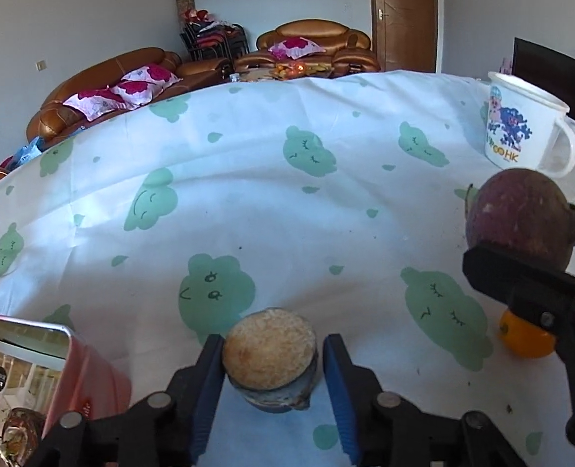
From where this photo was taken, how far away is the spot at pixel (414, 125)? I need it in inches. Roughly is fine.
=> About 12 inches.
In this picture, how far from the camera is the spot at pixel (145, 142)? I need it in inches. Roughly is fine.
=> About 10 inches.
How much further away from here is the spot at pixel (486, 110) than the spot at pixel (31, 282)? I need it in inches. Roughly is fine.
=> About 5 inches.
